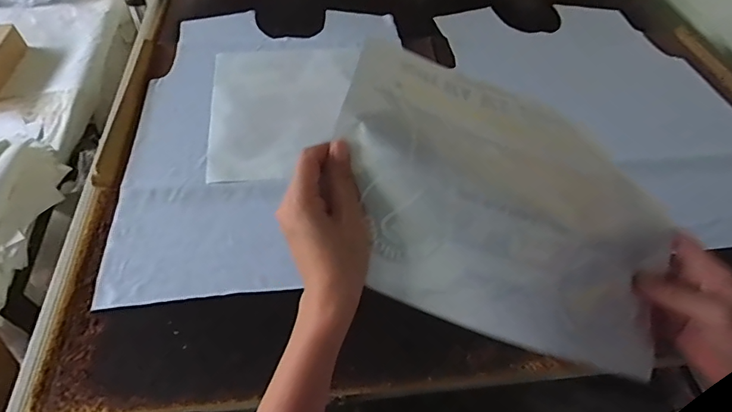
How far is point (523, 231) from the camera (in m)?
0.36
